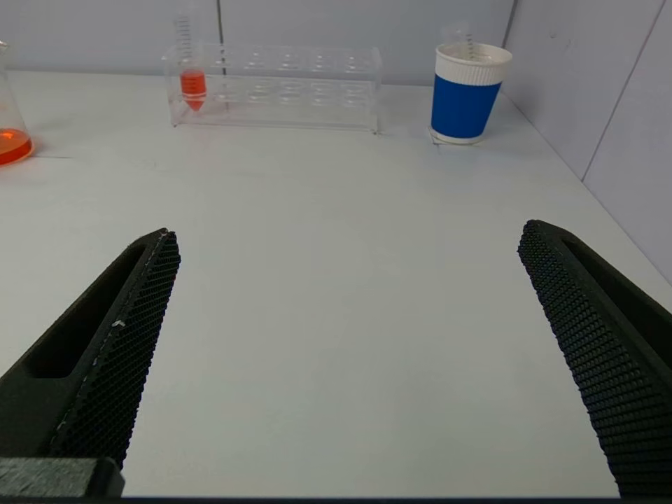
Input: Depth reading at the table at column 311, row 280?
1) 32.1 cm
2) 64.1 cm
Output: 1
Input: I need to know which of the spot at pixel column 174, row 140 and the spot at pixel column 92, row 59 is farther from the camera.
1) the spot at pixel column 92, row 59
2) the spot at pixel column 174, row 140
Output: 1
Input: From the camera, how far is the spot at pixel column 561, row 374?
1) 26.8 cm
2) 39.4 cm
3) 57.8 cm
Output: 1
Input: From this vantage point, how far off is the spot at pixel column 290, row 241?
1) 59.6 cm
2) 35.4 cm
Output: 2
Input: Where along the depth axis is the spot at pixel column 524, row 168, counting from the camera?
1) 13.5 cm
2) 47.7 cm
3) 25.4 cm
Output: 2
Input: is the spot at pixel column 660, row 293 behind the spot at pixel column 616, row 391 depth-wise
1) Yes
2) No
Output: 1
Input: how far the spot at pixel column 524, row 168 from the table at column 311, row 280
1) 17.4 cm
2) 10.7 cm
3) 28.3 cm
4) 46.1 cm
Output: 3
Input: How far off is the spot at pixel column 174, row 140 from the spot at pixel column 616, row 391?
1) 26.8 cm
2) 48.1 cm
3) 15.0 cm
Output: 2
